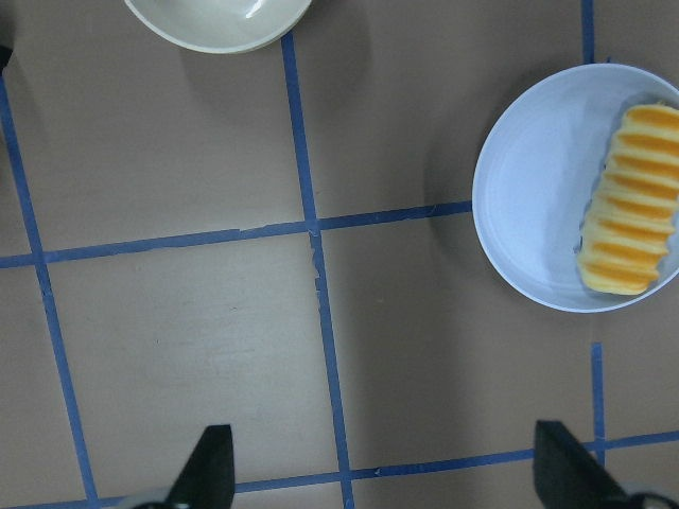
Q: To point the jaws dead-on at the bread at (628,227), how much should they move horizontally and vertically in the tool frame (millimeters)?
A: 209 mm right / 54 mm up
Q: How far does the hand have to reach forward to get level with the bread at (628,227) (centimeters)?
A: approximately 23.3 cm
